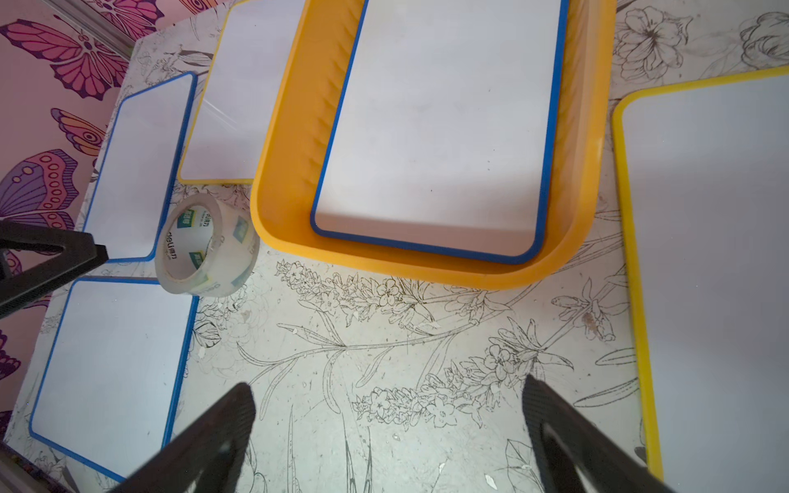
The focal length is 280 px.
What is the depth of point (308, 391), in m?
0.26
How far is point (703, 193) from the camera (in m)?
0.18
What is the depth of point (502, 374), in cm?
20.3
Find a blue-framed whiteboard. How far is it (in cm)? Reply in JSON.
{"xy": [437, 171], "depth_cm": 25.0}
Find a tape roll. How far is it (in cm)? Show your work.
Pixel: (190, 249)
Endpoints: (161, 232), (252, 268)
Size in the image = sqrt((252 - 161)^2 + (268 - 232)^2) = 98 px
Actual size: about 10.9 cm
Depth = focal length * actual size / size in the image = 280 * 10.9 / 98 = 31.1 cm
